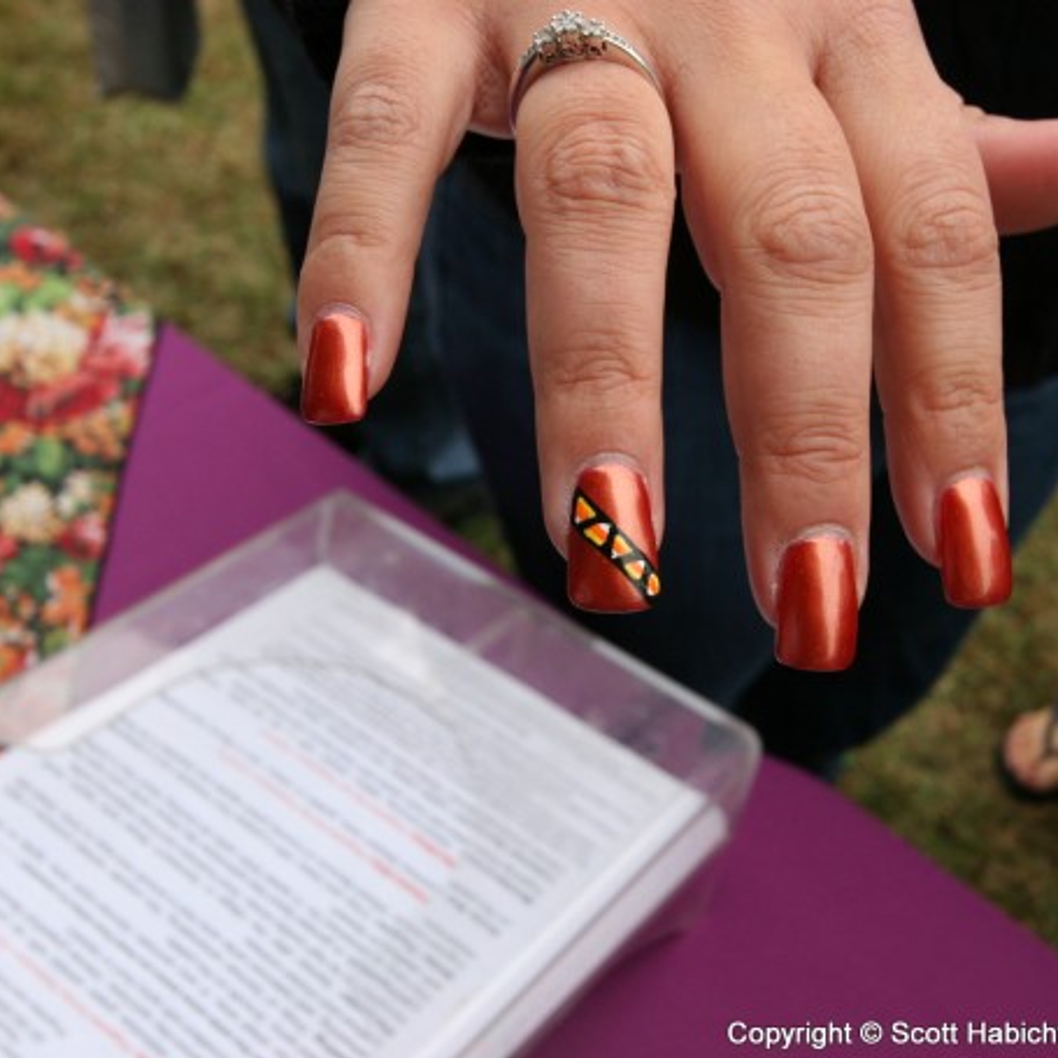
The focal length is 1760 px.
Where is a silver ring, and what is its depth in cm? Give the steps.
Pixel: (573, 47)
Edges: (515, 70), (631, 43)
Size in the image = √((631 − 515)² + (70 − 43)²) = 119 px
True size ≈ 1.8 cm
Distance from the camera = focal length × true size / size in the image = 1760 × 1.8 / 119 = 26.6 cm
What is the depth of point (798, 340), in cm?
25.5
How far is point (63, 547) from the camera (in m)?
0.389
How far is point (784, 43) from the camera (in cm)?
26.9
